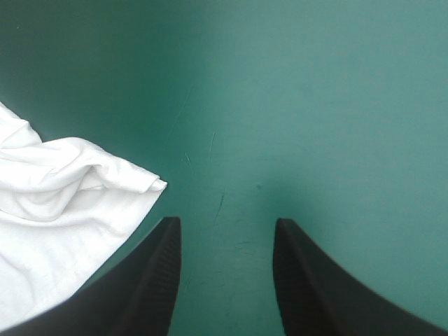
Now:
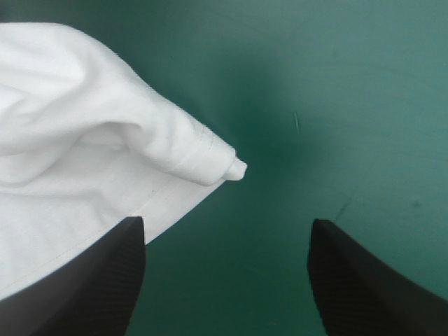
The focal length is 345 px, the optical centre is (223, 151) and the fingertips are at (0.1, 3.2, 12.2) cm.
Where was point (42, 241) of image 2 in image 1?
[68, 254]
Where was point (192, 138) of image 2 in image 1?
[130, 170]
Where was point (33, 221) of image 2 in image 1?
[62, 241]
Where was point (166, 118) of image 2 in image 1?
[116, 162]
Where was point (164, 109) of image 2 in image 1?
[115, 159]
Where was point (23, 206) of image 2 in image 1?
[56, 233]
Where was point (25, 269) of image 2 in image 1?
[60, 275]
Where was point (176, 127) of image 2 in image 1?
[121, 165]
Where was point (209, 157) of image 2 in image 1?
[141, 178]
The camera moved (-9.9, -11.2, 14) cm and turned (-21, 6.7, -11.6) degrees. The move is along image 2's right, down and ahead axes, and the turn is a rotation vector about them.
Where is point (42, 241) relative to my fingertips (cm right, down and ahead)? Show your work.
Same point in image 1: (68, 254)
Lens distortion: small
Without the rotation = (68, 254) rotated by (21, -6.7, 11.6) degrees = (16, 89)
Disparity in y = 89 - 241 = -152 px
Pixels from centre = 89 - 151 = -62 px
Depth = (focal length · move down - pixels from centre · move ahead) / disparity = (345 · (-11.2) - (-62) · 14) / (-152) = (-3864 - (-868)) / (-152) = -2996 / (-152) = 19.7 cm
Right of the camera = (x - centre x) · depth / focal length = (42 - 223) · 19.7 / 345 = -10.3 cm
Down from the camera = (y - centre y) · depth / focal length = (241 - 151) · 19.7 / 345 = 5.1 cm
From the fingertips = (right, down, depth) - fingertips = (-10.3, 5.1, 19.7) - (0.1, 3.2, 12.2) = (-10.4, 1.9, 7.5) cm
Would the fingertips close on that exact spot? no
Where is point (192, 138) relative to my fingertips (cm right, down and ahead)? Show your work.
Same point in image 1: (130, 170)
Lens distortion: small
Without the rotation = (130, 170) rotated by (21, -6.7, 11.6) degrees = (89, 12)
Disparity in y = 12 - 138 = -126 px
Pixels from centre = 12 - 151 = -139 px
Depth = (focal length · move down - pixels from centre · move ahead) / disparity = (345 · (-11.2) - (-139) · 14) / (-126) = (-3864 - (-1946)) / (-126) = -1918 / (-126) = 15.2 cm
Right of the camera = (x - centre x) · depth / focal length = (192 - 223) · 15.2 / 345 = -1.4 cm
Down from the camera = (y - centre y) · depth / focal length = (138 - 151) · 15.2 / 345 = -0.6 cm
From the fingertips = (right, down, depth) - fingertips = (-1.4, -0.6, 15.2) - (0.1, 3.2, 12.2) = (-1.5, -3.8, 3.0) cm
Would the fingertips close on that exact spot? no
